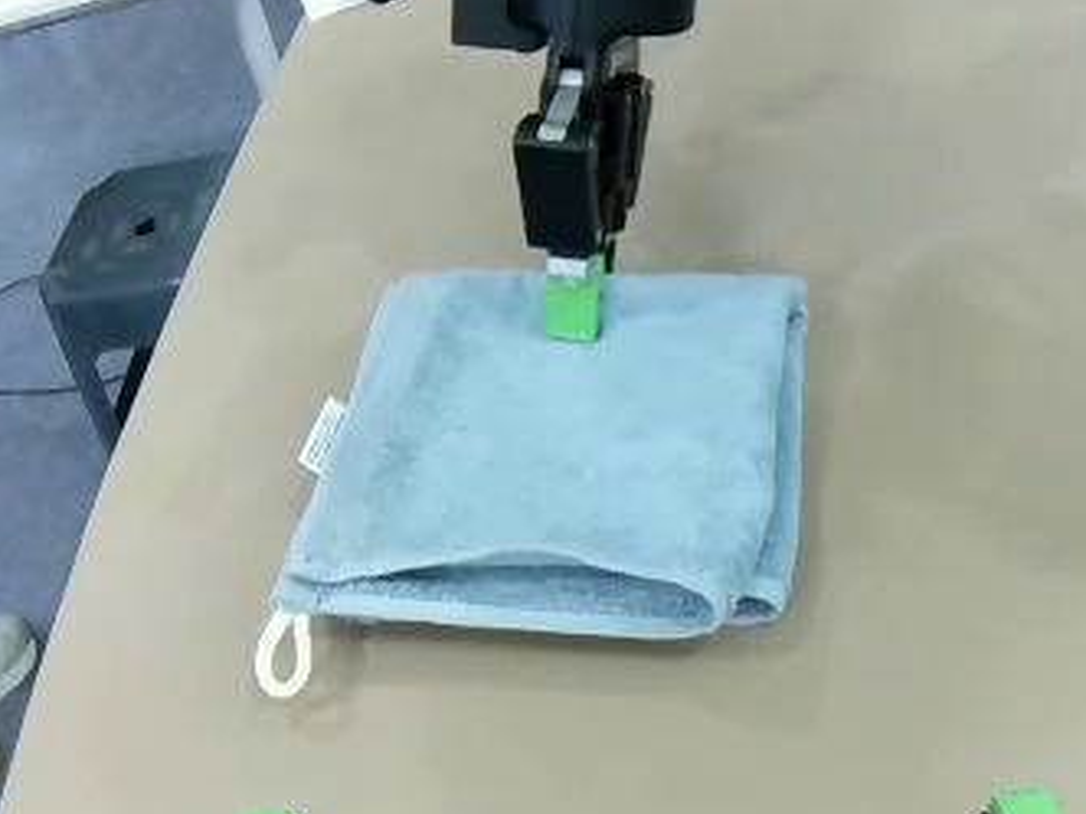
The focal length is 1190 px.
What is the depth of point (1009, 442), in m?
0.45
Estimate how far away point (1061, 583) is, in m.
0.41
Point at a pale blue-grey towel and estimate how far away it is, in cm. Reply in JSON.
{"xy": [557, 446], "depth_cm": 45.8}
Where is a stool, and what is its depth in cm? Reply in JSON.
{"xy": [129, 259], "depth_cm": 134.6}
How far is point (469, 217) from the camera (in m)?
0.57
